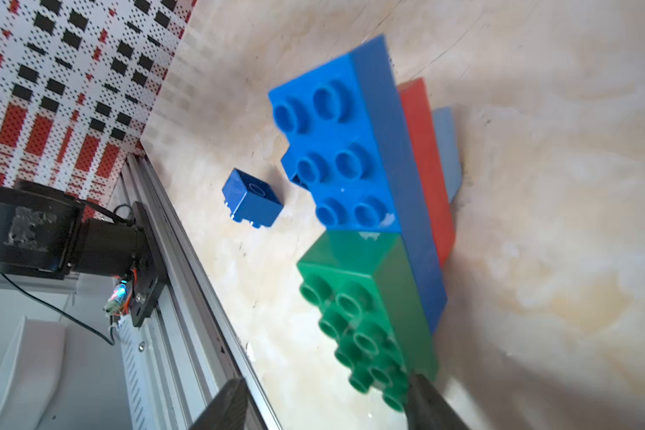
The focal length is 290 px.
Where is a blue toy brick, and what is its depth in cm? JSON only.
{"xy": [252, 202], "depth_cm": 19.7}
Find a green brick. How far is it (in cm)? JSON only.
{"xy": [355, 269], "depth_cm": 8.3}
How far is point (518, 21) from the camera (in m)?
0.13
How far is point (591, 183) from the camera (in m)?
0.10
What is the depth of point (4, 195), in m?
0.25
